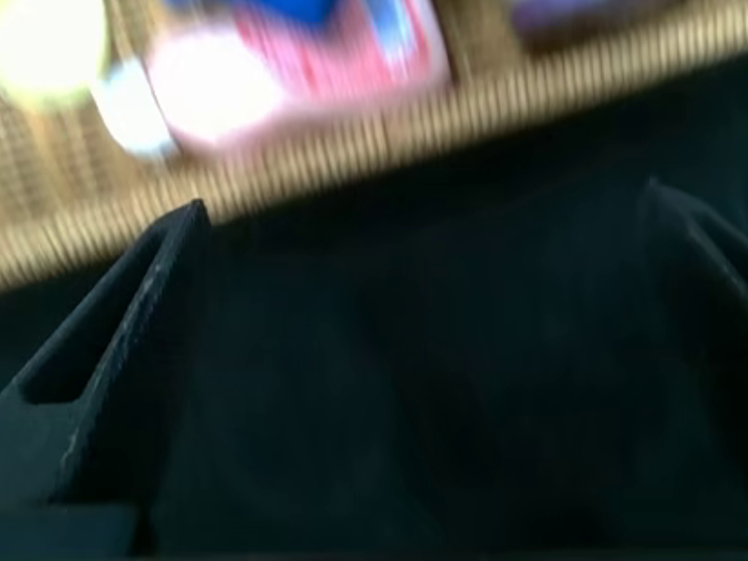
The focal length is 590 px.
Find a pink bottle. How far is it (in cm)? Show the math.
Pixel: (244, 77)
Edge pixels: (124, 146), (430, 0)
Apparent size = √((430 - 124)² + (146 - 0)²) = 339 px
True size ≈ 11.3 cm
Distance from the camera = focal length · true size / apparent size = 590 · 11.3 / 339 = 19.7 cm
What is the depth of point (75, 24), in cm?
21.6
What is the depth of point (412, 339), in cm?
23.4
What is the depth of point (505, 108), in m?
0.172
